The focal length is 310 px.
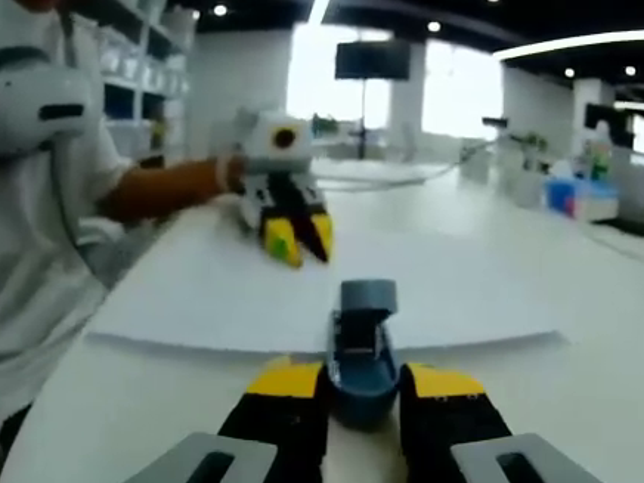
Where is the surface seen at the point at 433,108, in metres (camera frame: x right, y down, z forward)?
(1.617, -1.968, 4.124)

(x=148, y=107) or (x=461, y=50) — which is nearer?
(x=148, y=107)

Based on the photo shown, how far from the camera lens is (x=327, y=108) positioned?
4.06 metres

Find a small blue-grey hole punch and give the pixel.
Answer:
[364,340]

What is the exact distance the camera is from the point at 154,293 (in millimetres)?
208

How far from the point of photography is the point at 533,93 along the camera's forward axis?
404.1 centimetres

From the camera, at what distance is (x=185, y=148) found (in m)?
3.75

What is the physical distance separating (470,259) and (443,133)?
457.0 centimetres

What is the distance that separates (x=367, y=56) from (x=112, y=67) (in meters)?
1.86

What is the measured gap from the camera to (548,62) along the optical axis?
377.6 cm

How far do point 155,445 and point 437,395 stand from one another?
4.33 inches

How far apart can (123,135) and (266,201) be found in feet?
7.08

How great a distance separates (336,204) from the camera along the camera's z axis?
1.531 feet

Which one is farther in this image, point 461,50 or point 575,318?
point 461,50

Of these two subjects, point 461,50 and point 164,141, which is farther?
point 461,50

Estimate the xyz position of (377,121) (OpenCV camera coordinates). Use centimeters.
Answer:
(75.7, -168.4, 413.4)

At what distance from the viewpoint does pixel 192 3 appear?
3027mm

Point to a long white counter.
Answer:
(638, 381)

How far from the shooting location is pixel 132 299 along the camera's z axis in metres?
0.20
